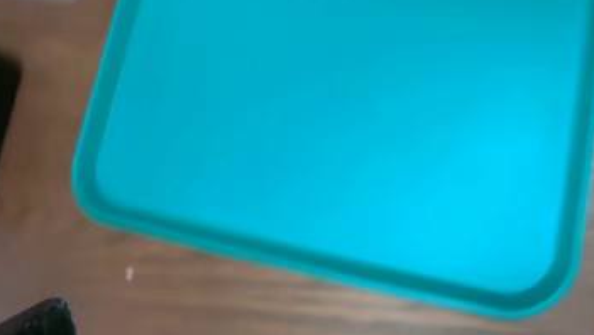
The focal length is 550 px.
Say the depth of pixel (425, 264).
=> Its depth is about 0.398 m.
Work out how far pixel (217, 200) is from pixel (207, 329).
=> ~0.101 m
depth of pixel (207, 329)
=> Its depth is about 0.450 m.
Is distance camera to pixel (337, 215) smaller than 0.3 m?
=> No.
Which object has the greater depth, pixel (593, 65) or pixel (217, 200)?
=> Pixel (217, 200) is more distant.
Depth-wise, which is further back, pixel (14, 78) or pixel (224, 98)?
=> The farther one is pixel (14, 78).
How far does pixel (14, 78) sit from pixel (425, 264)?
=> About 0.425 m apart.
